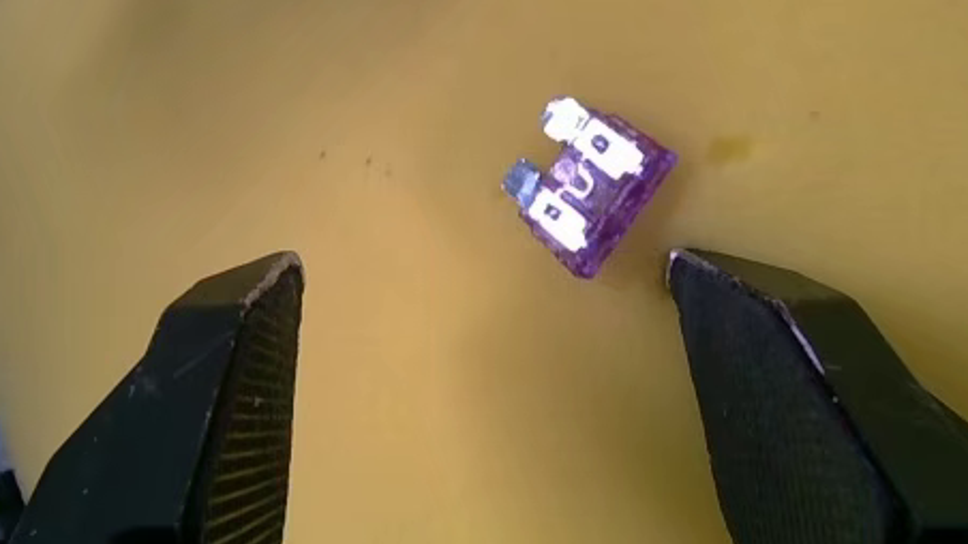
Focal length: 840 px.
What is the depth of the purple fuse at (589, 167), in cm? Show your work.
True span ≈ 1.8 cm
Endpoints: (541, 240), (620, 121)
Span in pixels = sqrt((620 - 541)^2 + (240 - 121)^2) = 143 px
Depth = focal length * true span / span in pixels = 840 * 1.8 / 143 = 10.6 cm
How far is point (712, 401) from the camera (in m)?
0.095
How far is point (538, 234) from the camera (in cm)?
10.6
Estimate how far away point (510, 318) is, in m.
0.111
